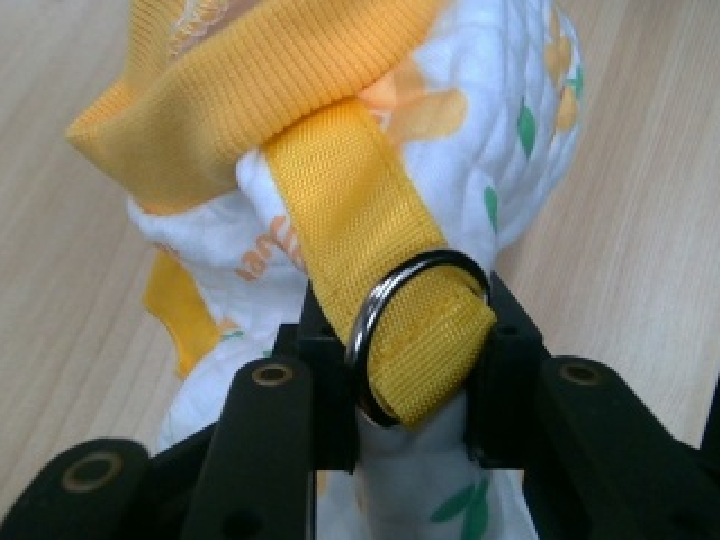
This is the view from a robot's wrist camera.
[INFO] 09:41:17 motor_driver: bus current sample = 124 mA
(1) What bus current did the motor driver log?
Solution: 124 mA
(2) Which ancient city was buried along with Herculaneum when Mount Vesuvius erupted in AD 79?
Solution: Pompeii was buried in that eruption.
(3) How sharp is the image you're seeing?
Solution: It's a little soft and grainy, but the main things are still easy to make out.
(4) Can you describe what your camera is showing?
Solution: Black gripper fingers are around a white quilted fabric item with yellow trim, a yellow strap and a metal ring, above a light wood-grain surface.
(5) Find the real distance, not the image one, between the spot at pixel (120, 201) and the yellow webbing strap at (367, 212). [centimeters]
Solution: Estimated: 17.2 centimeters.
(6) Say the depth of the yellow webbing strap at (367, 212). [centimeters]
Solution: Roughly 7.8 centimeters.
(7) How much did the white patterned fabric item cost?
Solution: I can't tell from the photo.
